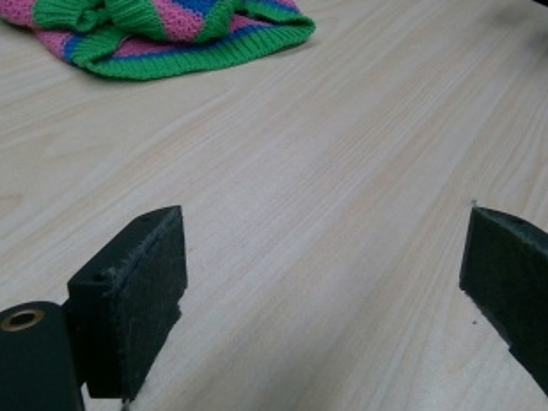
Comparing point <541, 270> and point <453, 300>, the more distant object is point <453, 300>.
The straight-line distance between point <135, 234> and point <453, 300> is 13 centimetres.
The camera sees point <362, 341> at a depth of 14 centimetres.
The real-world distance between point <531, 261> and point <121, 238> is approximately 8 centimetres.
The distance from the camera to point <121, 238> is 8 centimetres.
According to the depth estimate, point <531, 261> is 7 centimetres from the camera.
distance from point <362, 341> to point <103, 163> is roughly 13 centimetres
